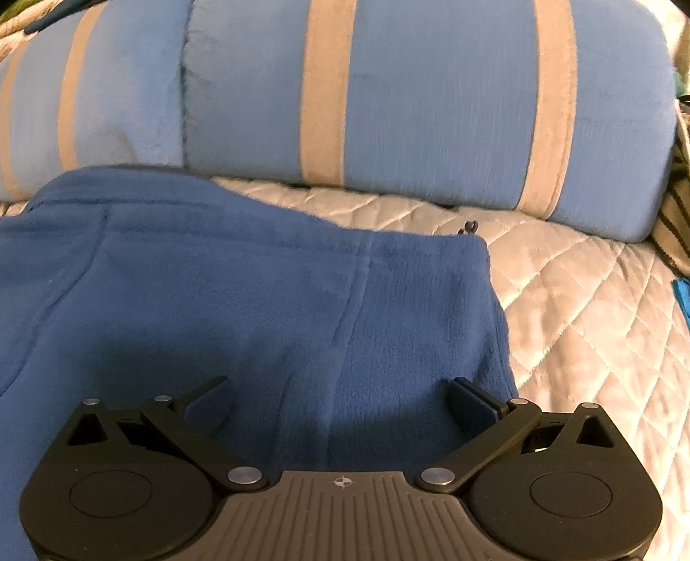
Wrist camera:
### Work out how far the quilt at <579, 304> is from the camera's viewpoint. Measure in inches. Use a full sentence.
The quilt at <579, 304> appears at a camera distance of 7.9 inches.

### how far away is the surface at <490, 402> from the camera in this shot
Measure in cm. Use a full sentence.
The surface at <490, 402> appears at a camera distance of 9.3 centimetres.

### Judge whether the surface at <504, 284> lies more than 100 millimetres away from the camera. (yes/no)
yes

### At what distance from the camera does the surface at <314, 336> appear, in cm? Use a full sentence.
The surface at <314, 336> appears at a camera distance of 15.7 centimetres.

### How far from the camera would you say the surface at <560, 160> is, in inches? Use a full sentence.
The surface at <560, 160> appears at a camera distance of 10.0 inches.

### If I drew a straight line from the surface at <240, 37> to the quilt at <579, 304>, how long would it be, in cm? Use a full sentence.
A straight line from the surface at <240, 37> to the quilt at <579, 304> would be 39.3 centimetres long.

